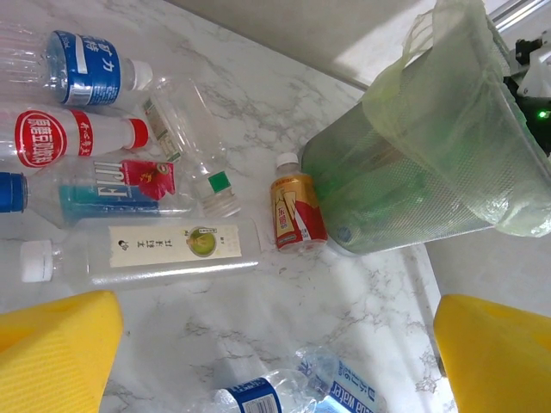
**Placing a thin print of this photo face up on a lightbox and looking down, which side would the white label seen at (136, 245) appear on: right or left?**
left

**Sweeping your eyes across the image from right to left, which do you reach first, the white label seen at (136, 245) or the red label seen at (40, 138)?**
the white label

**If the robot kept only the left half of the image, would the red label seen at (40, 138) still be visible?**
yes

